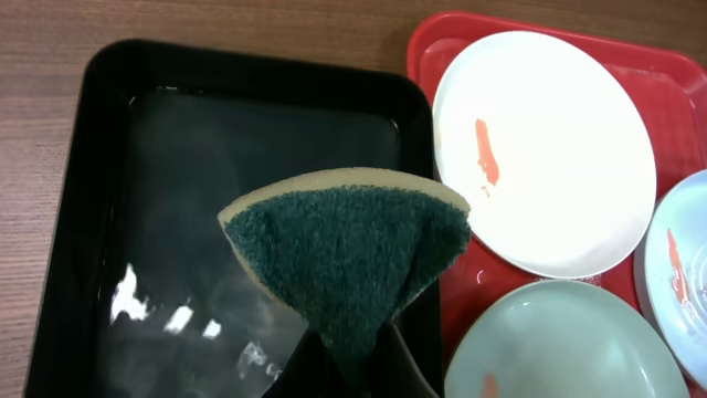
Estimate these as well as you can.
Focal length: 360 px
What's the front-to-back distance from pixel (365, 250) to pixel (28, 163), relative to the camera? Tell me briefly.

Roughly 125 mm farther from the camera.

